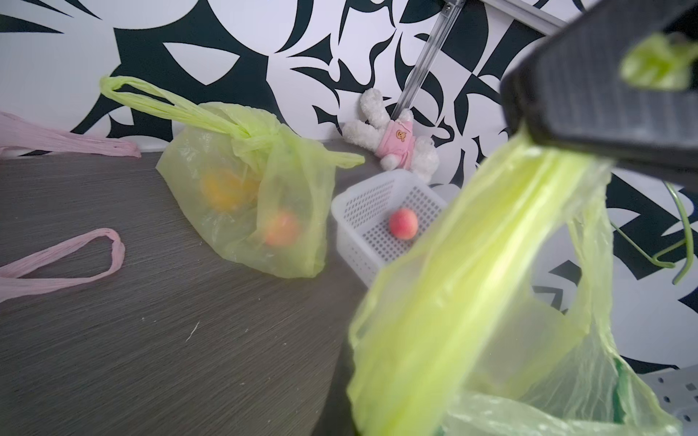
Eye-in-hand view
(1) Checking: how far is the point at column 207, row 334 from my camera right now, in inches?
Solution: 11.9 in
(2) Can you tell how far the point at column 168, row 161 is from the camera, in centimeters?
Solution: 34.2 cm
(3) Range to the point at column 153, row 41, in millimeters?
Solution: 378 mm
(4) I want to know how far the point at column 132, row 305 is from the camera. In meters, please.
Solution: 0.293 m
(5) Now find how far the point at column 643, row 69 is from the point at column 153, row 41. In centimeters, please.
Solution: 54.3 cm
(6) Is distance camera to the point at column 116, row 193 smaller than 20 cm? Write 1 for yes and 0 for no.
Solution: 0
